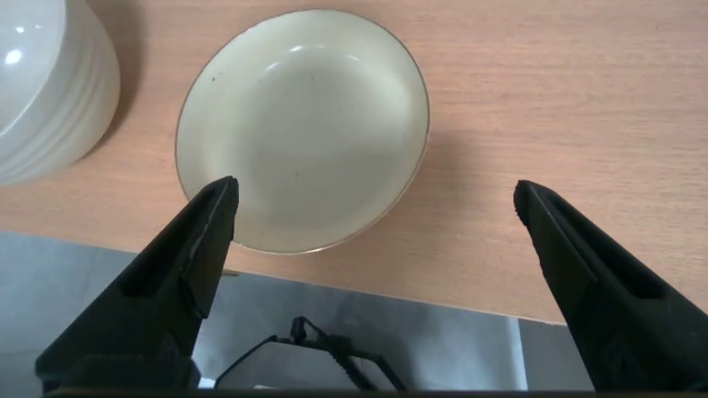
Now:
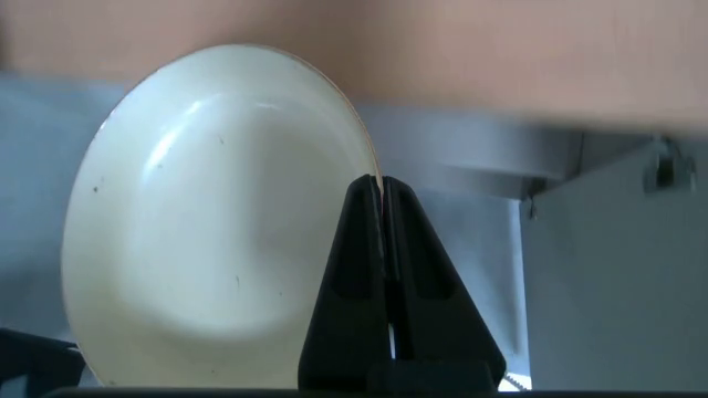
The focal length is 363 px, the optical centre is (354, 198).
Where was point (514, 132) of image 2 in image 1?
hidden
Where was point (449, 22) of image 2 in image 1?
[492, 217]
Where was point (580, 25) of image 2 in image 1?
[621, 231]
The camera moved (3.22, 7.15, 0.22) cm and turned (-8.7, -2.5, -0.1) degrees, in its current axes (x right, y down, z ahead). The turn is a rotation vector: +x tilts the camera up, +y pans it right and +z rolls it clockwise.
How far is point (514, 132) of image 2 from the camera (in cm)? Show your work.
In image 1: hidden, so can't triangulate
Depth ≈ 50.1 cm
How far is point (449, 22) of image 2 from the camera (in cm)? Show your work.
In image 1: (492, 217)
Lens distortion: small
Corrected for the turn = (492, 217) rotated by (8.7, 2.5, 0.1) degrees = (511, 162)
Shift in y = 162 - 22 = 140 px
Pixels from centre = 162 - 198 = -36 px
Depth = (focal length * move down - pixels from centre * move ahead) / shift = (363 * 7.15 - (-36) * 0.22) / 140 = (2595.45 - (-7.92)) / 140 = 2603.37 / 140 = 18.6 cm
